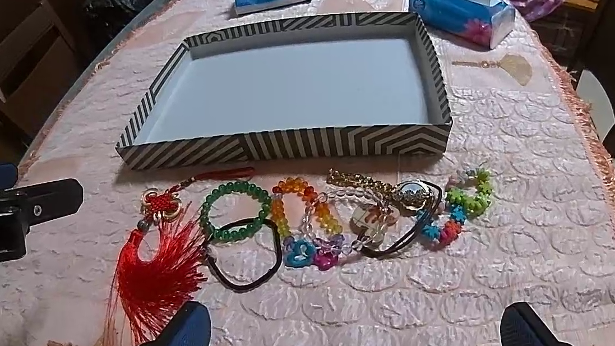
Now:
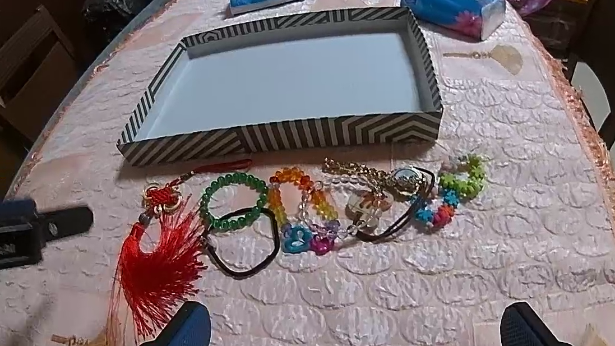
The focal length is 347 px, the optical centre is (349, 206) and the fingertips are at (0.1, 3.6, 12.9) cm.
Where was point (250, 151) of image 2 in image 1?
[252, 159]
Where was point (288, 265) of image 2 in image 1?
[291, 280]
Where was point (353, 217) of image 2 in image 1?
[358, 232]
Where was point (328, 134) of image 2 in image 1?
[333, 144]
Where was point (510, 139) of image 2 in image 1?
[519, 154]
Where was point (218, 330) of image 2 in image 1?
[218, 343]
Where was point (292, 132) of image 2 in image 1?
[297, 141]
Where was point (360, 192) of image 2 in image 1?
[366, 206]
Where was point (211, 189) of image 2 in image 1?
[211, 198]
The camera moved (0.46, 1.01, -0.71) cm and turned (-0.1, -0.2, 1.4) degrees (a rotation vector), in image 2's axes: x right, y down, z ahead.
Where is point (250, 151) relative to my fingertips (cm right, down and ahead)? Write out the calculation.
Same point in image 1: (252, 159)
Lens distortion: small
Without the rotation = (252, 159) rotated by (0.1, 0.2, -1.4) degrees = (252, 161)
Parallax in y = 161 − 151 = 10 px
Pixels from centre = 161 − 206 = -45 px
Depth = (focal length × move down − pixels from centre × move ahead) ÷ parallax = (347 × 1.01 − (-45) × (-0.71)) ÷ 10 = (350.47 − 31.95) ÷ 10 = 318.52 ÷ 10 = 31.9 cm
Right of the camera ≈ -9.5 cm
Down from the camera ≈ -5.3 cm
From the fingertips = (right, down, depth) − fingertips = (-9.5, -5.3, 31.9) − (0.1, 3.6, 12.9) = (-9.6, -8.9, 19.0) cm
Between the fingers? no
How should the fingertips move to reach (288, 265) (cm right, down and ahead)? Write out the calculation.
Same point in image 1: (291, 280)
Lens distortion: small
Without the rotation = (291, 280) rotated by (0.1, 0.2, -1.4) degrees = (294, 281)
Parallax in y = 281 − 265 = 16 px
Pixels from centre = 281 − 206 = 75 px
Depth = (focal length × move down − pixels from centre × move ahead) ÷ parallax = (347 × 1.01 − 75 × (-0.71)) ÷ 16 = (350.47 − (-53.25)) ÷ 16 = 403.72 ÷ 16 = 25.2 cm
Right of the camera = (x − centre x) × depth ÷ focal length = (288 − 349) × 25.2 ÷ 347 = -4.4 cm
Down from the camera = (y − centre y) × depth ÷ focal length = (265 − 206) × 25.2 ÷ 347 = 4.3 cm
From the fingertips = (right, down, depth) − fingertips = (-4.4, 4.3, 25.2) − (0.1, 3.6, 12.9) = (-4.5, 0.7, 12.3) cm
Between the fingers? no
